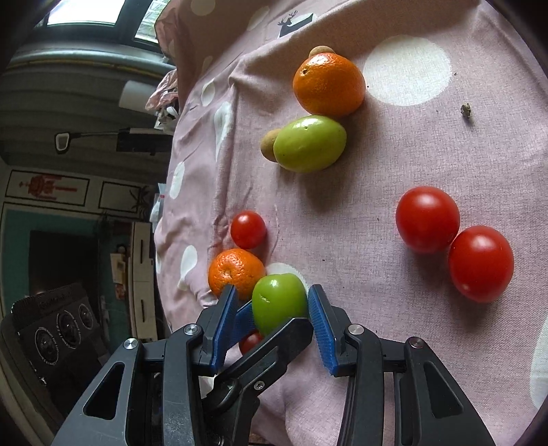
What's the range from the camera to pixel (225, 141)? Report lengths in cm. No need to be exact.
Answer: 17
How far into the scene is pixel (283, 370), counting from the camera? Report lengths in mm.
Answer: 79
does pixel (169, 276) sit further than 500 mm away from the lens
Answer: no
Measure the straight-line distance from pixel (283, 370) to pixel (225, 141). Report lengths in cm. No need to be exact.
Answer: 18
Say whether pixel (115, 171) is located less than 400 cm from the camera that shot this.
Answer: yes
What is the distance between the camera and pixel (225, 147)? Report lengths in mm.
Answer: 174
